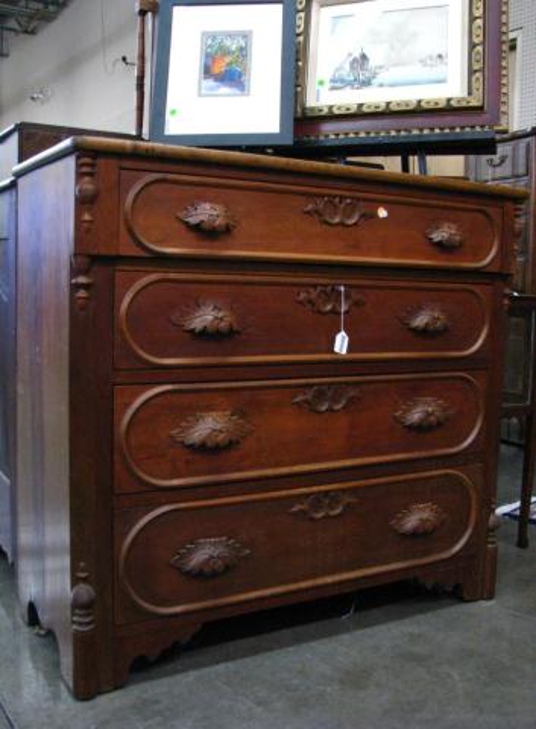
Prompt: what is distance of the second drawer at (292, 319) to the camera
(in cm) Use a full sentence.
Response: From the viewpoint of this photo, the second drawer at (292, 319) is 235 centimeters away.

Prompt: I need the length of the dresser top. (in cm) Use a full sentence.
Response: The overall length of the dresser top works out to 97 centimeters.

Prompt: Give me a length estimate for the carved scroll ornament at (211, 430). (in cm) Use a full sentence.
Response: Lengthwise, the carved scroll ornament at (211, 430) comes in at around 16 centimeters.

